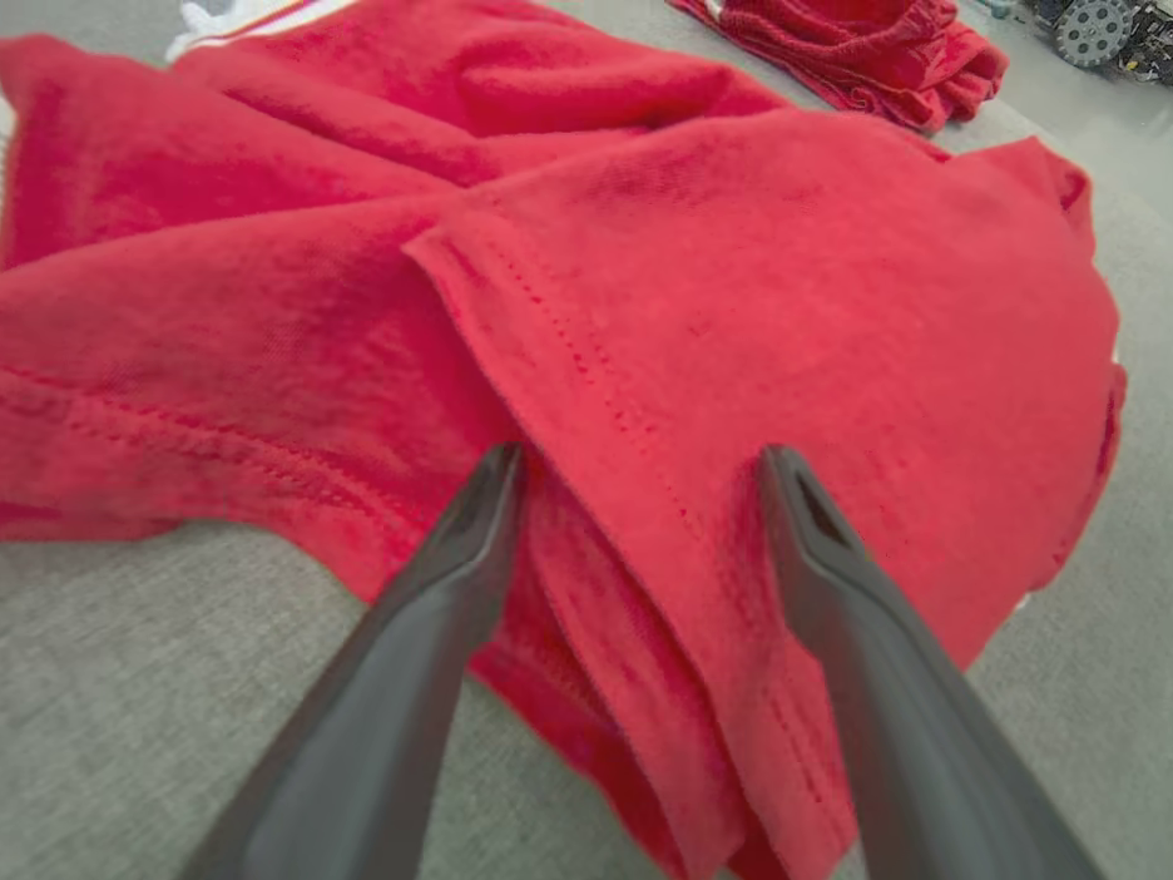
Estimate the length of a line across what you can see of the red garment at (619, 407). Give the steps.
Physical span ≈ 20.4 cm
Endpoints: (14, 138), (1028, 590)
Apparent span = sqrt((1028 - 14)^2 + (590 - 138)^2) = 1110 px
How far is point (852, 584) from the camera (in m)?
0.08
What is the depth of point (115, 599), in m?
0.10
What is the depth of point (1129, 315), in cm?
27.8
